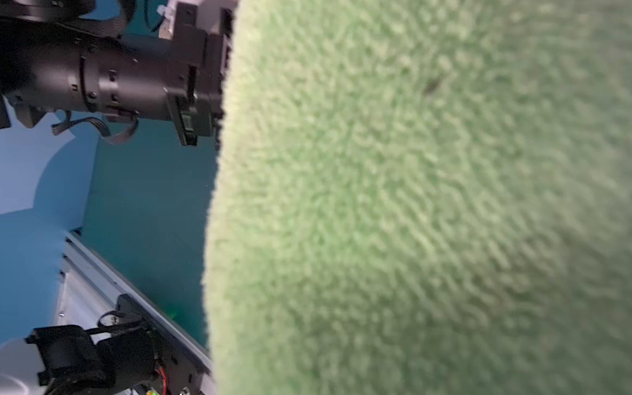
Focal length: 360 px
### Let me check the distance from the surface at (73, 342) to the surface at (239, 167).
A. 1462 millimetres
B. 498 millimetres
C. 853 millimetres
B

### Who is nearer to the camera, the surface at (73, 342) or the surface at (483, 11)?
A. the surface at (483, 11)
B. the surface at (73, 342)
A

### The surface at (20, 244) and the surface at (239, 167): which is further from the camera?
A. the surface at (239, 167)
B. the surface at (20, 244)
B

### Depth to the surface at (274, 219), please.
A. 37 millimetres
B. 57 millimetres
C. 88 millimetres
B

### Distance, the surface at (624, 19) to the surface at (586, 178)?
20 millimetres

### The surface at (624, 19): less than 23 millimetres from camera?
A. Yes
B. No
B

